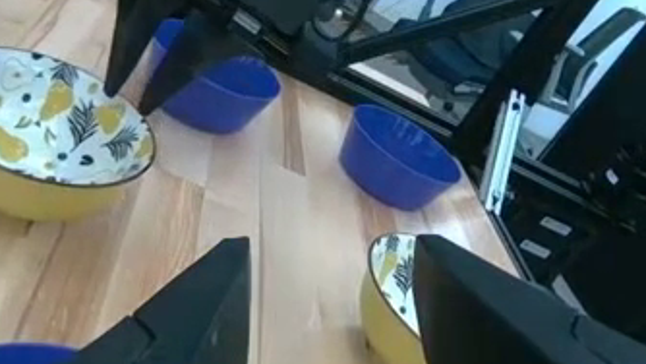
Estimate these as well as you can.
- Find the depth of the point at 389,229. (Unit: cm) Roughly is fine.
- 55 centimeters from the camera.
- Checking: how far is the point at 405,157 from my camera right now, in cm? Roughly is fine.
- Looks like 64 centimeters.
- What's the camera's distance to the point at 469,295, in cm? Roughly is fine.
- 9 centimeters from the camera.
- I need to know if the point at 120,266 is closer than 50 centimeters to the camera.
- yes
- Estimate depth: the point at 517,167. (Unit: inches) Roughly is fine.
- The point at 517,167 sits about 32 inches away.
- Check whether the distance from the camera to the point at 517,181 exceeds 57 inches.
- no
